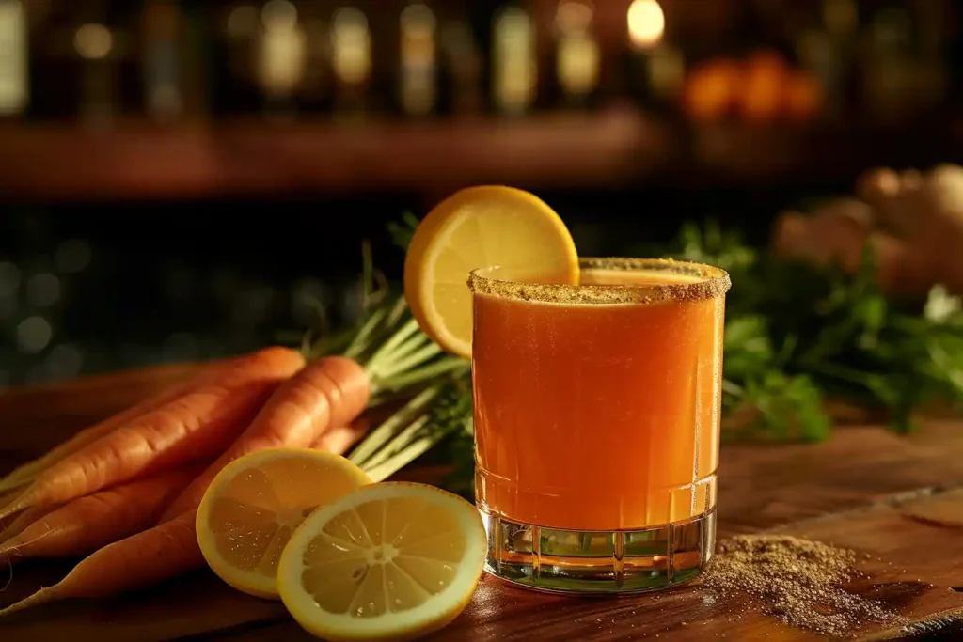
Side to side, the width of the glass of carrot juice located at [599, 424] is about 7.5 cm.
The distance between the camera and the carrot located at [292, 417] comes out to 59.3 cm.
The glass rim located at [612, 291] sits 51.0 cm from the camera.
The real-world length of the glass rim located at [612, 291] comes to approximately 8.0 cm.
